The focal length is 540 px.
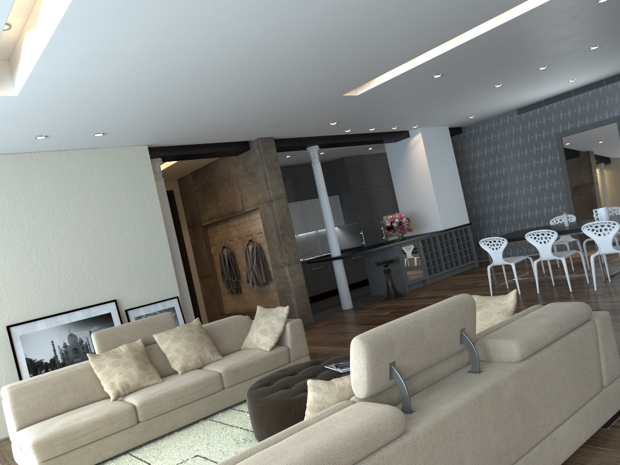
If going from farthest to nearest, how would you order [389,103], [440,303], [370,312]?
1. [370,312]
2. [389,103]
3. [440,303]

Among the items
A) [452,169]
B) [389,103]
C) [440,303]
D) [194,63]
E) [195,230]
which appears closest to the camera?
[440,303]

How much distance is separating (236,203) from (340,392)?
688cm

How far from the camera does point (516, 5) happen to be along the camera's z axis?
4799 millimetres

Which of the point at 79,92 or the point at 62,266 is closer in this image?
the point at 79,92

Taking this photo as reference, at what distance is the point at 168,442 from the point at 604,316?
3279mm

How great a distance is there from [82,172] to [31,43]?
280 cm

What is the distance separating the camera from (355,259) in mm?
12090

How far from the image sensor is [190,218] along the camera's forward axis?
33.6 ft

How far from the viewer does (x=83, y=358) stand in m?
6.05

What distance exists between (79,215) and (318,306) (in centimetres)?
539

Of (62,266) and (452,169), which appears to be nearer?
(62,266)

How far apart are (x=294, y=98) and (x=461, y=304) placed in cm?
433

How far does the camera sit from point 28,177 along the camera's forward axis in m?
6.06

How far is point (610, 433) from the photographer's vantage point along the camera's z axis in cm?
289

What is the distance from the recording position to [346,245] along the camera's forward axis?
41.8 ft

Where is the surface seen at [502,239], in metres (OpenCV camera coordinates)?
(2.61, 0.09, 7.30)

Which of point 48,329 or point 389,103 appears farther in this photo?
point 389,103

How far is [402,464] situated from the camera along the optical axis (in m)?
1.93

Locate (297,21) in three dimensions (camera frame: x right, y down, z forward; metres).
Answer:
(-0.09, -1.61, 4.09)

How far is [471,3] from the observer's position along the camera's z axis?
14.8 feet

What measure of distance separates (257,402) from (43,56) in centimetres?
282

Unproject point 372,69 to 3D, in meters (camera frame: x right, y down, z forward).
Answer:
(0.67, -1.76, 5.82)
